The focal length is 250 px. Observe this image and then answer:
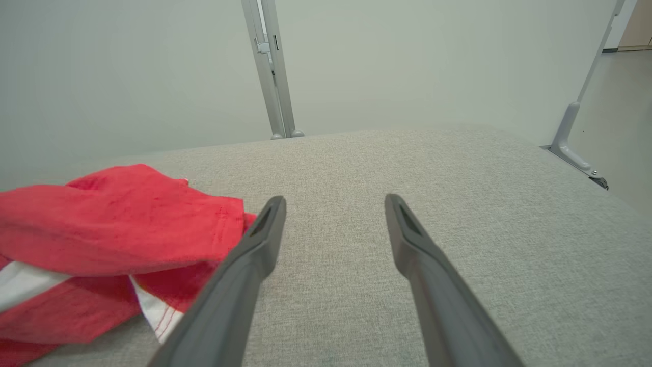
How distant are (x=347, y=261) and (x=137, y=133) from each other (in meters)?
0.779

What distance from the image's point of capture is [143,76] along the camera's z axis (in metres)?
0.634

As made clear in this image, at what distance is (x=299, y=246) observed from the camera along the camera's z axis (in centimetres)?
22.0

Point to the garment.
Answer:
[102, 225]

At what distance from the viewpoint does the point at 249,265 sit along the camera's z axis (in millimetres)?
77

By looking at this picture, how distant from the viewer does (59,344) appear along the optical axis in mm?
164

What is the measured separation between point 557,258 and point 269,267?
231mm

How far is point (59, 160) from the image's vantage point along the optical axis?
2.353 feet

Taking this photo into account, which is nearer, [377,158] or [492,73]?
[377,158]

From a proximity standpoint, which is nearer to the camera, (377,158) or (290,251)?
(290,251)

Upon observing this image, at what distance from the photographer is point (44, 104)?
2.075 ft

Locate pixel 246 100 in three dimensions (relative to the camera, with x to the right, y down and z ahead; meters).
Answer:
(-0.217, -0.229, 0.697)

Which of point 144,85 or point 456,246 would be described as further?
point 144,85

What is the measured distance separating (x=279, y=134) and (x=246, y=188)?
0.491 meters

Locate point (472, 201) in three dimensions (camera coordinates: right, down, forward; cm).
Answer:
(15.1, 1.9, 25.4)

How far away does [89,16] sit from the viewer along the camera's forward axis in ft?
1.806

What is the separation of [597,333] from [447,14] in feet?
2.422

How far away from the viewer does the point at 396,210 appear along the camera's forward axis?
98 millimetres
